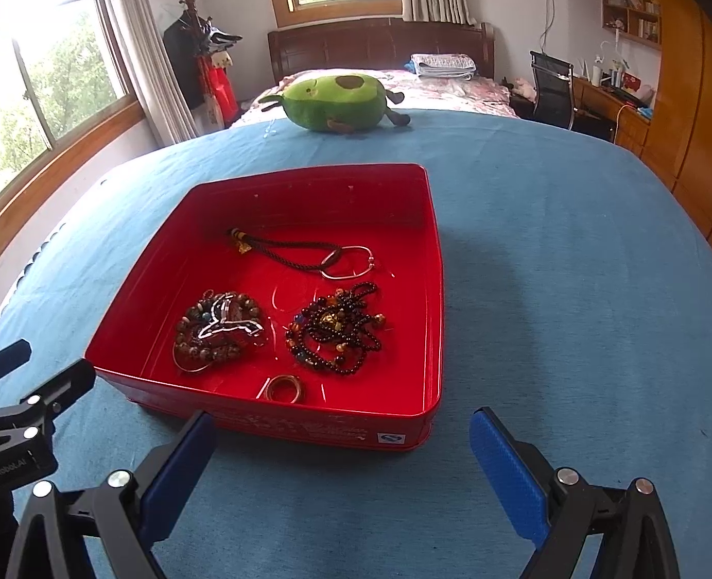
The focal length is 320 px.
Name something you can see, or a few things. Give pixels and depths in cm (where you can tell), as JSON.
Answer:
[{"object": "small ring", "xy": [283, 388]}, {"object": "metal ring", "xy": [372, 260]}, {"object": "green avocado plush toy", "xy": [336, 101], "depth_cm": 45.3}, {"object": "dark bead string", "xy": [336, 333]}, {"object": "silver chain", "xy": [219, 330]}, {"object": "red tin tray", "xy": [432, 299]}]

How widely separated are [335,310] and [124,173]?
0.770 m

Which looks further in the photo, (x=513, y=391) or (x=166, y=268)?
(x=166, y=268)

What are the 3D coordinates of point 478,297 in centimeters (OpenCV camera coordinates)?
(10.1, 0.6, 25.0)

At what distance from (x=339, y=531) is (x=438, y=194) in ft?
1.116

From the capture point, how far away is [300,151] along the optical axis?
466mm

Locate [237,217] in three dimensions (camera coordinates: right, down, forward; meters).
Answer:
(-0.130, -0.082, 0.327)

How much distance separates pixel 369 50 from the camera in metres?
1.987

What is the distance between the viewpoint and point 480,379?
0.203 metres

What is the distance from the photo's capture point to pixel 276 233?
0.330 metres

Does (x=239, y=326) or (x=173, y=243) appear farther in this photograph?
(x=173, y=243)

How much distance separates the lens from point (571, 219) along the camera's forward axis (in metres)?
0.310

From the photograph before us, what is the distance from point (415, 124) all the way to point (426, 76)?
1.787 metres

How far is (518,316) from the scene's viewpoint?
23.4cm

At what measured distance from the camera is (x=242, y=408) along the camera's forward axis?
14.9cm

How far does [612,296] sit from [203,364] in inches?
14.82

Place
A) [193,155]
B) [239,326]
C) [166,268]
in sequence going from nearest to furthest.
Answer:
[239,326], [166,268], [193,155]

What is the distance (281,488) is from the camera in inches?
6.57
